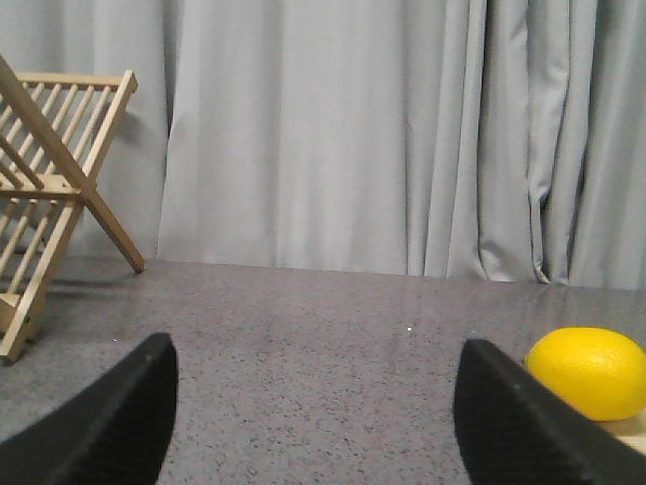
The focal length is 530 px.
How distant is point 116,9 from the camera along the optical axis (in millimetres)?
724

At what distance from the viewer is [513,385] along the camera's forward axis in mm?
93

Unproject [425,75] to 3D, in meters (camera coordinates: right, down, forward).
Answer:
(0.146, -0.237, 0.750)

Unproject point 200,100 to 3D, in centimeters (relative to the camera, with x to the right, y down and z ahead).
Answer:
(-17.2, -20.1, 74.6)

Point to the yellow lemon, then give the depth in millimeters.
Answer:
[592, 372], 387 millimeters

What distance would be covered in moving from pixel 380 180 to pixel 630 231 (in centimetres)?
37.7

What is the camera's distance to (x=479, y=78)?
0.717 meters

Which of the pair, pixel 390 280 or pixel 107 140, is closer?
pixel 107 140

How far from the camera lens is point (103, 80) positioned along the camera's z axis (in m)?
0.703

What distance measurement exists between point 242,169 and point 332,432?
1.511 ft

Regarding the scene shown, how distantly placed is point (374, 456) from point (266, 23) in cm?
59.2

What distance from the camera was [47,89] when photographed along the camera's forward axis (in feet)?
2.337

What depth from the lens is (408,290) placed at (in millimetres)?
732

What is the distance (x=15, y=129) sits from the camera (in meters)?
0.648

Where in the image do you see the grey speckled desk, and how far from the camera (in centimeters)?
(331, 340), 57.1 centimeters

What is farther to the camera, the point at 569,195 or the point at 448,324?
the point at 569,195

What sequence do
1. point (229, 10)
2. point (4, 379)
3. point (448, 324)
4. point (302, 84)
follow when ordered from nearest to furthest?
1. point (4, 379)
2. point (448, 324)
3. point (229, 10)
4. point (302, 84)

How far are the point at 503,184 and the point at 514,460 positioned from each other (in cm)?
71.0

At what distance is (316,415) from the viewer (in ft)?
1.421
